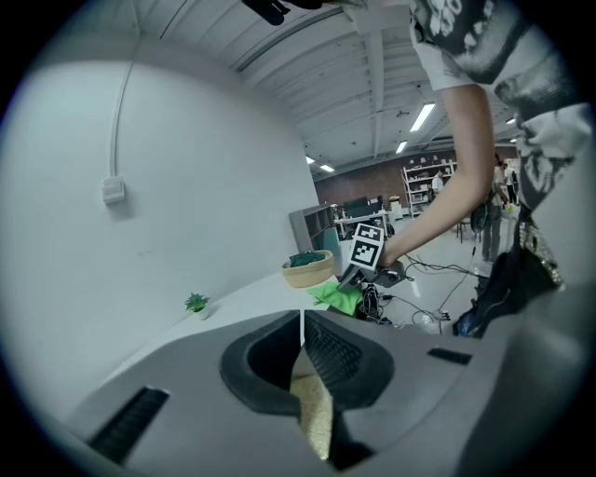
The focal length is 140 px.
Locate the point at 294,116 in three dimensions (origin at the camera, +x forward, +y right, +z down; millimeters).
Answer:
(1859, -82, -1995)

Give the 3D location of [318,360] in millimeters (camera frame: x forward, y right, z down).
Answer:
(82, 14, 87)

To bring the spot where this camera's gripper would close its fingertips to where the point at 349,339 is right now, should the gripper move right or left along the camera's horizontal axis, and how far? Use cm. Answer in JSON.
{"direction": "right", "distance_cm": 1.8}

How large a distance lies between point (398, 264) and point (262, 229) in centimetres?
82.5

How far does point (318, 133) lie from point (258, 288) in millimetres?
3092

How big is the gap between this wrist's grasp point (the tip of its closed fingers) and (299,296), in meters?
0.40

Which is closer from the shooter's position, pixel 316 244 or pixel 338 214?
pixel 316 244

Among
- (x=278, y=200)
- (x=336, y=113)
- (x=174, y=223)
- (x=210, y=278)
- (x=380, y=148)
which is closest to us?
(x=174, y=223)

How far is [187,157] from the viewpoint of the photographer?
536 mm

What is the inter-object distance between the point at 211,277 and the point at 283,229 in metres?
0.68

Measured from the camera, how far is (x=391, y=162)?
422.3 centimetres

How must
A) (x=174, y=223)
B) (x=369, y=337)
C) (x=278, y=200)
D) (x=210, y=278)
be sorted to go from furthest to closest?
1. (x=278, y=200)
2. (x=210, y=278)
3. (x=174, y=223)
4. (x=369, y=337)

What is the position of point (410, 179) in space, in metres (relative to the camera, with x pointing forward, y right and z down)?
(4.092, 4.006, -2.175)

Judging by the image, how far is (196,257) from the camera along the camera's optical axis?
0.56 meters

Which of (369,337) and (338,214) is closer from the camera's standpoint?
(369,337)

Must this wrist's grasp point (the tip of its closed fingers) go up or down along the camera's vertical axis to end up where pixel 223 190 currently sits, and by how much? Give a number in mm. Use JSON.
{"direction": "up", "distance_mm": 330}

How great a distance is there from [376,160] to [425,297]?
486.2 centimetres

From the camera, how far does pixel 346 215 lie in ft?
11.98

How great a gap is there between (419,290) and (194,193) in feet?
8.11

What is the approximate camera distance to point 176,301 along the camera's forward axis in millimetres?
445

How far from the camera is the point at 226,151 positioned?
2.443ft

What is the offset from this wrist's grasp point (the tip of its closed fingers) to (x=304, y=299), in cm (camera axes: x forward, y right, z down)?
(34.3, 1.0, 15.2)

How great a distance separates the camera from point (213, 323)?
0.41 m

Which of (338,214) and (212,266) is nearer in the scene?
(212,266)

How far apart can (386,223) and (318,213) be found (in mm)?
2725

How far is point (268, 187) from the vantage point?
106.3 centimetres

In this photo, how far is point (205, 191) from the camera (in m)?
0.62
